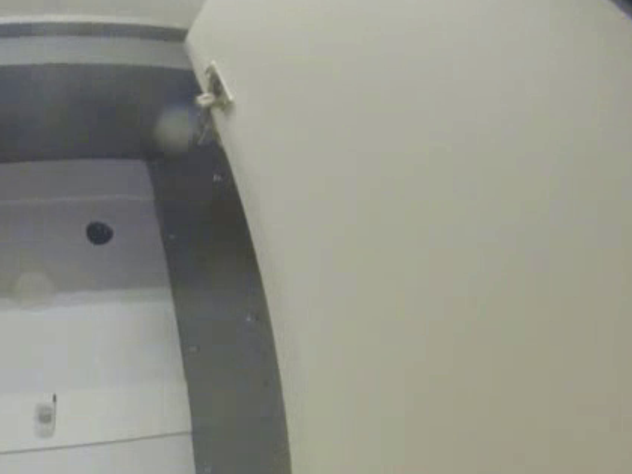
I want the one farther from the camera, the point at (x=398, y=327) or the point at (x=107, y=261).
A. the point at (x=398, y=327)
B. the point at (x=107, y=261)
Answer:
B
What's the distance from my viewpoint to the point at (x=456, y=411)?
A. 231 millimeters
B. 158 millimeters
Answer:
A
Work out whether the point at (x=12, y=97) or the point at (x=396, y=265) is the more distant one.
A. the point at (x=396, y=265)
B. the point at (x=12, y=97)
Answer:
B
Okay, the point at (x=179, y=310) versus the point at (x=322, y=267): which one's closer to the camera?
A. the point at (x=179, y=310)
B. the point at (x=322, y=267)
Answer:
B
